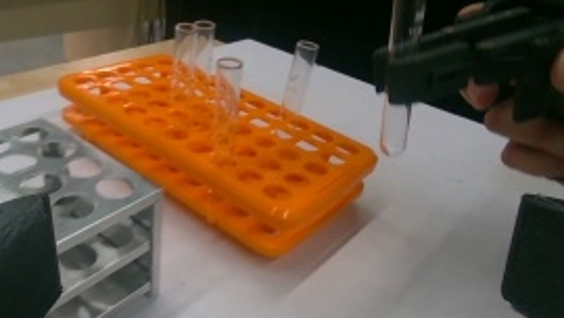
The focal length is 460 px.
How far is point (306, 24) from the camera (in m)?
1.29
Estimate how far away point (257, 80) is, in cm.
55.5
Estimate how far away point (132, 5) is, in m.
1.81
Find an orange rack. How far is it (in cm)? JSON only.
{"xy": [266, 195], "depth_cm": 27.4}
